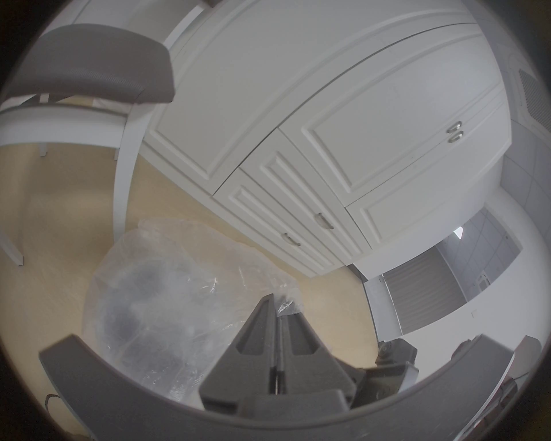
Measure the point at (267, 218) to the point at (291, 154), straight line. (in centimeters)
28.9 centimeters
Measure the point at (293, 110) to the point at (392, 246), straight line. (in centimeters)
191.4 centimeters
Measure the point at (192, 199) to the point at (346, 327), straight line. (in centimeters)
138.9 centimeters
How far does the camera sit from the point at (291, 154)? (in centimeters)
45.0 centimeters
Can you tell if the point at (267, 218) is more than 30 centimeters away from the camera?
yes
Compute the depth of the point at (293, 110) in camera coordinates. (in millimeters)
365 millimeters
